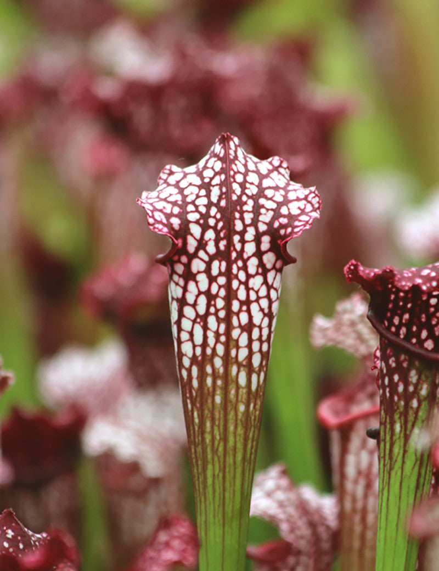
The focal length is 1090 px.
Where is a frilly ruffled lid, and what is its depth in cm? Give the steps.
Location: (141, 432)
Opposite edges: (83, 439), (183, 427)
Size in pixels = sqrt((183 - 83)^2 + (439 - 427)^2) = 101 px
Actual size: about 4.8 cm
Depth = focal length * actual size / size in pixels = 1090 * 4.8 / 101 = 51.8 cm
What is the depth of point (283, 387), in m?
0.528
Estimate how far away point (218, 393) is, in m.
0.396
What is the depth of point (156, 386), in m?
0.535
